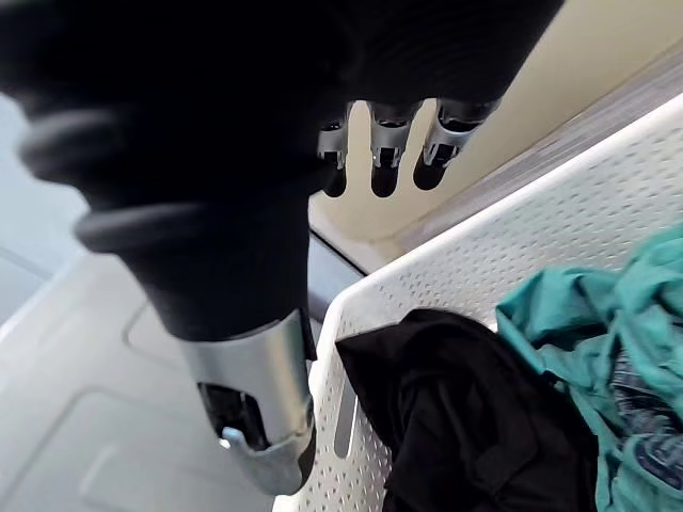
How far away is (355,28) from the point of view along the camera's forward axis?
44 mm

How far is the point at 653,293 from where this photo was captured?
18.4 centimetres

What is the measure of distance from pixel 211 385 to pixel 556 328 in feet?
0.889

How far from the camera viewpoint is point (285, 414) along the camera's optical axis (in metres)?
0.078

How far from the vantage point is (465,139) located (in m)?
0.140

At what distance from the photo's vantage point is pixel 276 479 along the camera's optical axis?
0.294ft

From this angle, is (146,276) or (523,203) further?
(523,203)

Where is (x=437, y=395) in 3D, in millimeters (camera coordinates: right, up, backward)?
(93, -115, -291)

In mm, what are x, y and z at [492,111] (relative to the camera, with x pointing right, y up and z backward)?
(46, 46, -95)

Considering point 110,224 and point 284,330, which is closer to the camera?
point 110,224

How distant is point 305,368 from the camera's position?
80 millimetres

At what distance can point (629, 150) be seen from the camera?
0.731ft

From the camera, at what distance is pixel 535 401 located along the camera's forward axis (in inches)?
10.11

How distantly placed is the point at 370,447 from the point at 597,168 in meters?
0.306

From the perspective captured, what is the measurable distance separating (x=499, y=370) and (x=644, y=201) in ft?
0.555

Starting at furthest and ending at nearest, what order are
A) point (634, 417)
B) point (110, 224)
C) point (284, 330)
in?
point (634, 417), point (284, 330), point (110, 224)

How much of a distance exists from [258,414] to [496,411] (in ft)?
0.841

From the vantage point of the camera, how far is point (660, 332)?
0.173m

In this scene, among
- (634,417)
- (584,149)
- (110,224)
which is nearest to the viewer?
(110,224)

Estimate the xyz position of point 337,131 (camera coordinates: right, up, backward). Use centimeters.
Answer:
(0.1, 5.2, -12.2)

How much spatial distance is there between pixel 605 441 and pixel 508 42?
0.247 m

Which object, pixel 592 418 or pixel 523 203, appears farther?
pixel 523 203

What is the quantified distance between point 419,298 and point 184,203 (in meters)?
0.309
